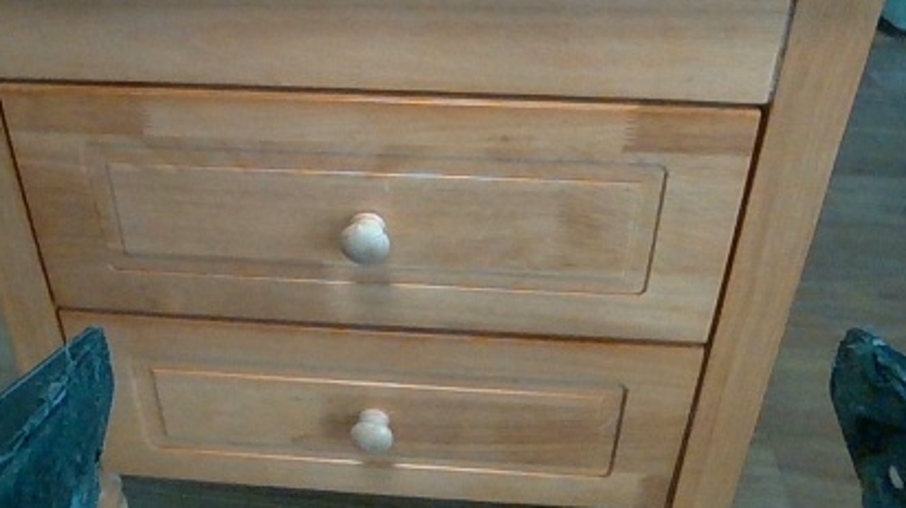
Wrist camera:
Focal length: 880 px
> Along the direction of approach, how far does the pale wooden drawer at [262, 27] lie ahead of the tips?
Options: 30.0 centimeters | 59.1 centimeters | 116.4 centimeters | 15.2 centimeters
30.0 centimeters
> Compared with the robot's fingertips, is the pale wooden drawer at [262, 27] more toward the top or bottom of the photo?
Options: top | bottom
top
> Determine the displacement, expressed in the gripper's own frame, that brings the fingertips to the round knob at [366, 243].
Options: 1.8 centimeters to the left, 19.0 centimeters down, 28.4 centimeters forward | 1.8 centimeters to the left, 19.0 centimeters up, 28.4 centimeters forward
1.8 centimeters to the left, 19.0 centimeters down, 28.4 centimeters forward
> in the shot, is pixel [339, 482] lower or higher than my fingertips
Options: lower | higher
lower
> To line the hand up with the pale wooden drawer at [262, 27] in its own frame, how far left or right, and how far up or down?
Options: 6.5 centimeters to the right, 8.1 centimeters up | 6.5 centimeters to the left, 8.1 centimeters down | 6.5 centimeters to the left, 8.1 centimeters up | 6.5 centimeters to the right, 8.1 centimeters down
6.5 centimeters to the left, 8.1 centimeters down
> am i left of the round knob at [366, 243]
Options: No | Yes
No
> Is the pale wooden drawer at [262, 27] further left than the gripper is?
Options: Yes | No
Yes
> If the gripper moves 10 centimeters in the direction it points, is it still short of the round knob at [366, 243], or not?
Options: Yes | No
Yes
